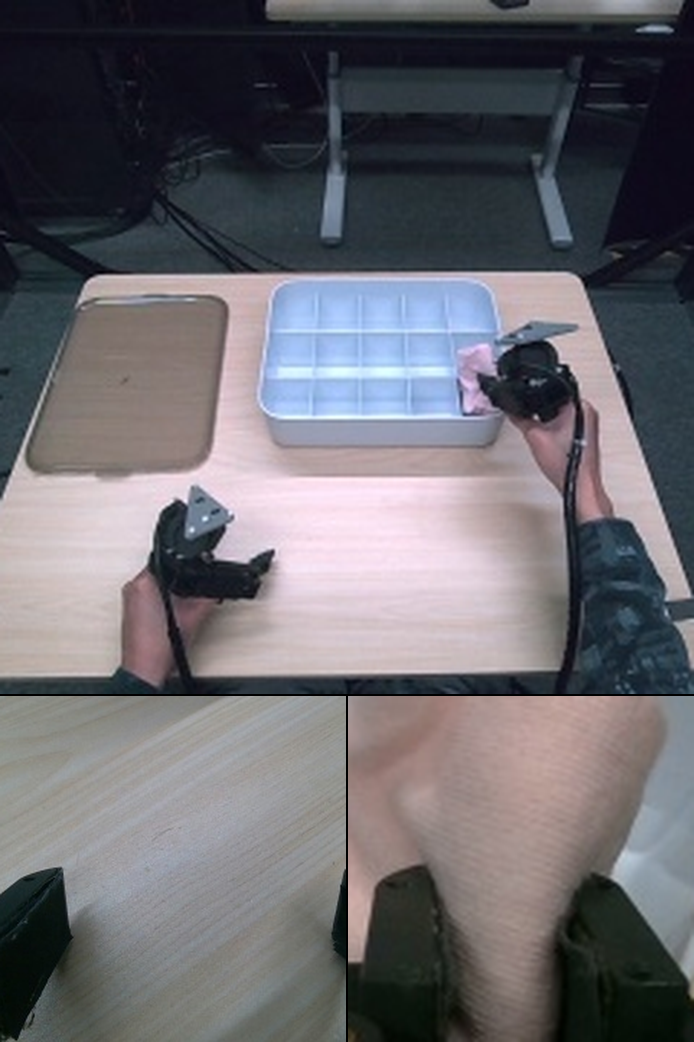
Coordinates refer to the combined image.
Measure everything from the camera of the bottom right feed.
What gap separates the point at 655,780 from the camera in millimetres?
214

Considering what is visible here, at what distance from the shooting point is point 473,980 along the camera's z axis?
0.091 meters

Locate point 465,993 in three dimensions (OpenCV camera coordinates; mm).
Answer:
(-7, 16, 91)

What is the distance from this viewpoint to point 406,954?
7.9 cm

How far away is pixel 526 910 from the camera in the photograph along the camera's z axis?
89mm

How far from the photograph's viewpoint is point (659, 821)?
219mm

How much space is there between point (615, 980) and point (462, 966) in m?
0.024

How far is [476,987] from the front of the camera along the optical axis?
0.091 metres

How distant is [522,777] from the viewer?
0.288ft

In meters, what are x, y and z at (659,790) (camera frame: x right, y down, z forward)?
(0.039, -0.022, 0.216)

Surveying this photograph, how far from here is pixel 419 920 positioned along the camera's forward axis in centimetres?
8.6

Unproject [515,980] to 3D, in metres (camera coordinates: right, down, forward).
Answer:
(-0.001, 0.014, 0.090)

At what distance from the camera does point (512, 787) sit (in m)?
0.088
